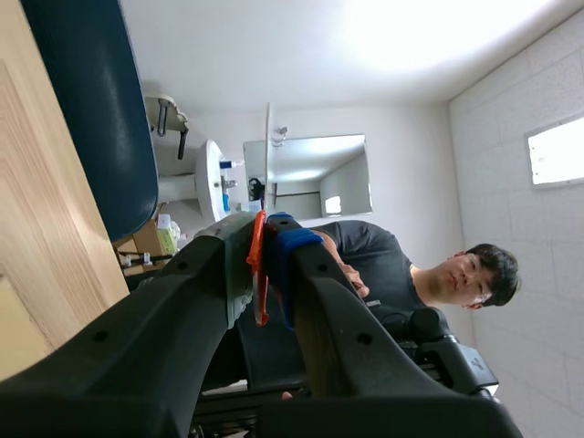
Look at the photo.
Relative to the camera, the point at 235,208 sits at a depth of 2507 mm.
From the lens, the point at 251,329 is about 1045 mm away.
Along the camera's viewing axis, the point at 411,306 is 1086 mm out.
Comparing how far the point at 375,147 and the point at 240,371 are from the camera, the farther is the point at 375,147.
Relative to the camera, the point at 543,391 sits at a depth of 2058 mm.
